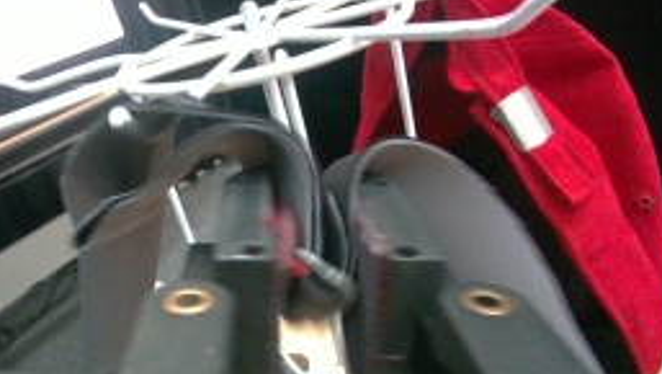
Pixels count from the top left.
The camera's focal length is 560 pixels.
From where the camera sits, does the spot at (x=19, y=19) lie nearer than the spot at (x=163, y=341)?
No.

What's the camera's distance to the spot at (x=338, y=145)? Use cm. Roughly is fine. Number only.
177

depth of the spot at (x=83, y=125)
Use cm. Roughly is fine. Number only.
115

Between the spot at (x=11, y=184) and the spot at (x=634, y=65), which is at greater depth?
spot at (x=11, y=184)

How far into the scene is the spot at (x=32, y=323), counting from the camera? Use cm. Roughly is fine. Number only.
189

